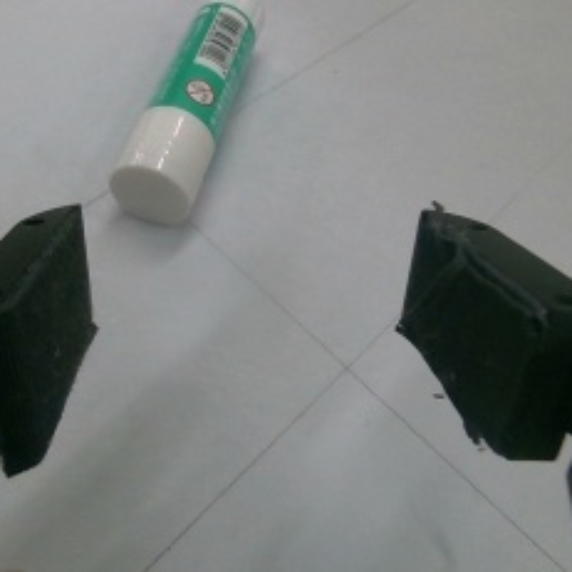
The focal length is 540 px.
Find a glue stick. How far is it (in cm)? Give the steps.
Location: (164, 164)
Edges: (157, 91), (223, 119)
Apparent size = sqrt((223 - 157)^2 + (119 - 91)^2) = 72 px
True size ≈ 2.2 cm
Distance from the camera = focal length * true size / apparent size = 540 * 2.2 / 72 = 16.5 cm
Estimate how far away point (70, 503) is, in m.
0.130
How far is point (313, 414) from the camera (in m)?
0.146
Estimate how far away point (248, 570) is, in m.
0.126
